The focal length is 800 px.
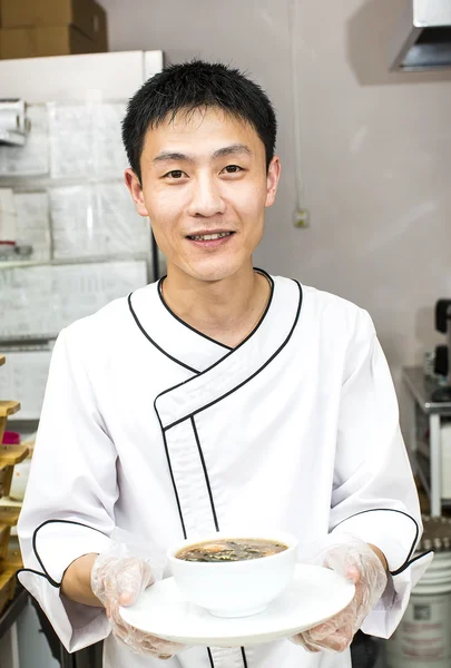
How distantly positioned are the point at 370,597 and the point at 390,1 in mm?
3164

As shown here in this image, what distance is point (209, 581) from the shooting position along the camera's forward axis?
2.77 ft

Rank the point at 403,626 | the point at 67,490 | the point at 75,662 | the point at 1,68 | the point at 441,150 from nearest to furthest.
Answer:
1. the point at 67,490
2. the point at 75,662
3. the point at 403,626
4. the point at 1,68
5. the point at 441,150

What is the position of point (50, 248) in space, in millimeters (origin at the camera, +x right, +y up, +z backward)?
(-590, 287, -2713)

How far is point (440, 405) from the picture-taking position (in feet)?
9.06

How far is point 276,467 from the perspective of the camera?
1.19 metres

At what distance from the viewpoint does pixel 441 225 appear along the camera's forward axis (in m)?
3.66

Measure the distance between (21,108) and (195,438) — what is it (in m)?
1.77

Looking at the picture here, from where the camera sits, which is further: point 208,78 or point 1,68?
point 1,68

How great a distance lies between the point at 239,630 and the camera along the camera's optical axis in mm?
847

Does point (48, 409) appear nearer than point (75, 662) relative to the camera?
Yes

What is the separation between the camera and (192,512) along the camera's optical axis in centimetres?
118

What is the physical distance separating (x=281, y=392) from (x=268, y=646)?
38 cm

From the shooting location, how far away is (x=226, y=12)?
11.8 ft

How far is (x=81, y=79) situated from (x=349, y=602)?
216 centimetres

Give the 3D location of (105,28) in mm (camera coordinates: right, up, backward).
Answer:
(-534, 1358, -3574)

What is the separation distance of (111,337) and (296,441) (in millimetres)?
323

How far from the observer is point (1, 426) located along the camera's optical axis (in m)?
1.44

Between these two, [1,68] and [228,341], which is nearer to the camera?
[228,341]

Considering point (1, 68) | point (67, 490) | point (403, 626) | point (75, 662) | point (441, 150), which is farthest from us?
point (441, 150)

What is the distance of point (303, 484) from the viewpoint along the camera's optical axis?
1.21 m

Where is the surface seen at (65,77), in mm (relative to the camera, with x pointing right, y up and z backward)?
(-527, 843, -2643)

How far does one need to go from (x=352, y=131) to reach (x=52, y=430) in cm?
278
